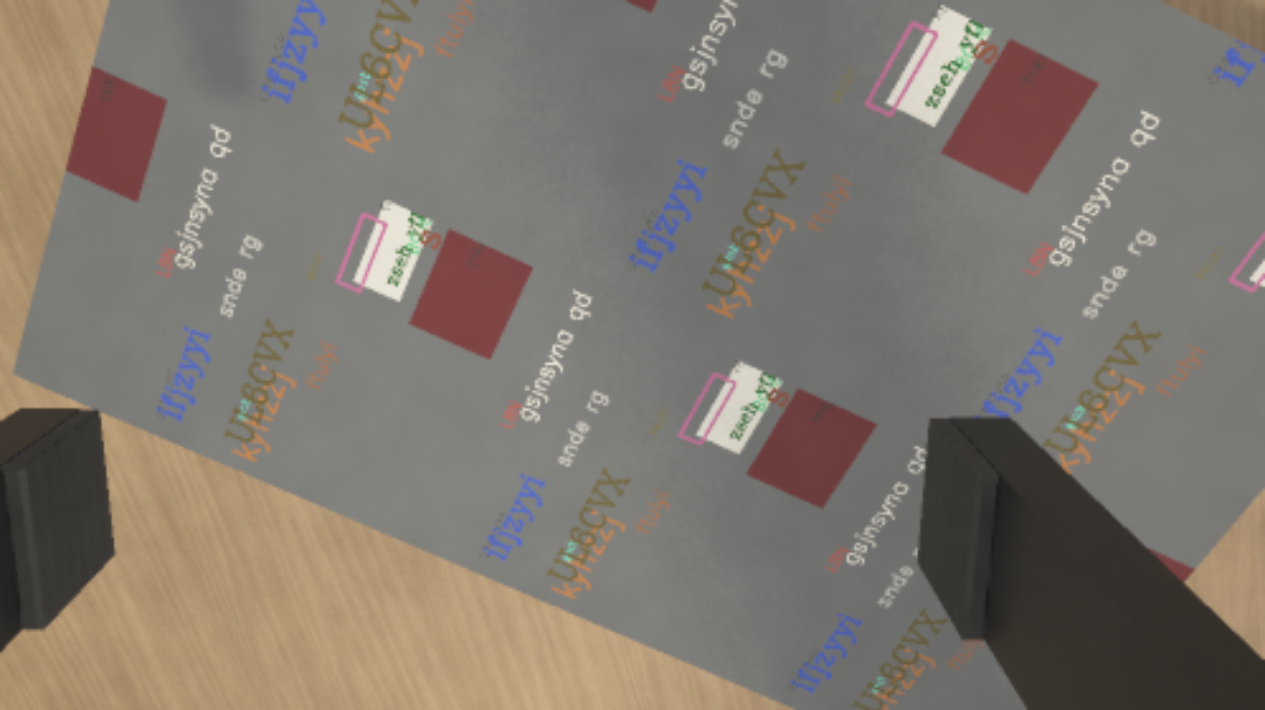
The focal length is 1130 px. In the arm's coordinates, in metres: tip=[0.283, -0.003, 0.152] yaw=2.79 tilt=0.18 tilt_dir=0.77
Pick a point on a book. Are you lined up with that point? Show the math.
Book: pixel (688, 201)
Spot straight below the gripper: (593, 219)
Offset right in the picture ≈ 0.018 m
Offset up in the picture ≈ 0.004 m
Picture right, in the arm's axes = (cos(yaw), sin(yaw)) = (cos(2.79), sin(2.79)) = (-0.939, 0.344)
Picture up, in the arm's axes = (-sin(yaw), cos(yaw)) = (-0.344, -0.939)
Move = offset right × picture right + offset up × picture up = 0.018 × (-0.939, 0.344) + 0.004 × (-0.344, -0.939) = (-0.018, 0.002) m
Target = tip + move = (0.283, -0.003) + (-0.018, 0.002) = (0.265, -0.001) m
Distance to move = √((-0.018)² + 0.002²) = 0.018 m
Lined up (within 0.02 m)? 0.018 < 0.02, so yes
